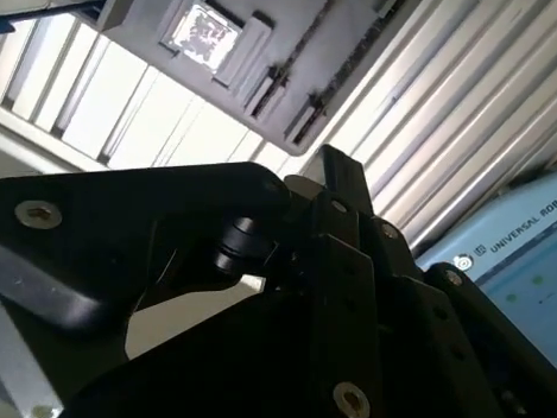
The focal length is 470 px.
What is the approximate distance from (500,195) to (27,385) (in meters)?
0.36

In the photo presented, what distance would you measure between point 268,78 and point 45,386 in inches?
11.09

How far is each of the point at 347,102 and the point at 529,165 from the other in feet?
0.53

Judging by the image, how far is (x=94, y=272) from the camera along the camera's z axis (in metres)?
0.07

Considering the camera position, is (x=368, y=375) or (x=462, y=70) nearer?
(x=368, y=375)

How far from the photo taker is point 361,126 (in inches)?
14.29

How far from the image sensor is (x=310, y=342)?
0.229 feet

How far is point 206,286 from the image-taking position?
10.4 centimetres

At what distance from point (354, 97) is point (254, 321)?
29.6 centimetres

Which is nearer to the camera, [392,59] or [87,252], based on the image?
[87,252]

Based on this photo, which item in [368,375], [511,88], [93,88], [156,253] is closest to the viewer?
[368,375]

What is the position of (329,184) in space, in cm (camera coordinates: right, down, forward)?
(1.5, -0.7, 13.8)

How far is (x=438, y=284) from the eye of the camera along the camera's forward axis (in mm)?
111

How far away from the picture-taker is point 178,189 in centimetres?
9.7

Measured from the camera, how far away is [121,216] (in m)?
0.08

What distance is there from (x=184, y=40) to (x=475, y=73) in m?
0.21

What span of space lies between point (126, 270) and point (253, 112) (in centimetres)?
28.3

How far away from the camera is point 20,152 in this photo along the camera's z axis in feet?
1.30

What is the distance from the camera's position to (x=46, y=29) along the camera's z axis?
1.131 feet

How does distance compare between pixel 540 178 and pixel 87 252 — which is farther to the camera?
pixel 540 178

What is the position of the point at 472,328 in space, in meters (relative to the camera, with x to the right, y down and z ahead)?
(0.043, 0.026, 0.101)

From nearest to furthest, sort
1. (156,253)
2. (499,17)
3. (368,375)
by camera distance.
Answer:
(368,375) < (156,253) < (499,17)

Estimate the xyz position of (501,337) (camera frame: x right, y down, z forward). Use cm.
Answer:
(4.7, 2.7, 9.7)
